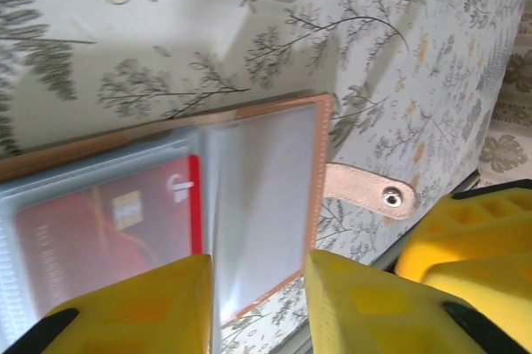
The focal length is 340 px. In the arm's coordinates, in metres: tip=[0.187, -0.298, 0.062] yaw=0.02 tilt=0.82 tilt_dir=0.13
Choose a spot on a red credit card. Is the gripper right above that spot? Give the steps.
Red credit card: at (86, 239)
Where the gripper would land: (183, 220)
Error right in the image ≈ -0.032 m
Error up in the image ≈ 0.009 m, after correcting for the viewing angle (in raw pixels, the point is below the landing spot)
Image right, in the arm's axes = (cos(yaw), sin(yaw)) = (cos(0.02), sin(0.02)) = (1.000, 0.020)
Image up, in the arm's axes = (-sin(yaw), cos(yaw)) = (-0.020, 1.000)
Move = error right * image right + error up * image up = -0.032 * (1.000, 0.020) + 0.009 * (-0.020, 1.000) = (-0.032, 0.008) m
New position = tip + move = (0.187, -0.298) + (-0.032, 0.008) = (0.155, -0.290) m
Distance to move = sqrt((-0.032)^2 + 0.008^2) = 0.033 m
Lined up (within 0.02 m)? 0.033 >= 0.02, so no
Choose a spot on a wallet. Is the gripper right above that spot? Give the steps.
Wallet: at (262, 182)
Where the gripper would land: (183, 220)
Error right in the image ≈ 0.042 m
Error up in the image ≈ -0.003 m
Image right, in the arm's axes = (cos(yaw), sin(yaw)) = (cos(0.02), sin(0.02)) = (1.000, 0.020)
Image up, in the arm's axes = (-sin(yaw), cos(yaw)) = (-0.020, 1.000)
Move = error right * image right + error up * image up = 0.042 * (1.000, 0.020) + (-0.003) * (-0.020, 1.000) = (0.042, -0.002) m
New position = tip + move = (0.187, -0.298) + (0.042, -0.002) = (0.229, -0.300) m
Distance to move = sqrt(0.042^2 + (-0.002)^2) = 0.042 m
Lined up (within 0.02 m)? 0.042 >= 0.02, so no
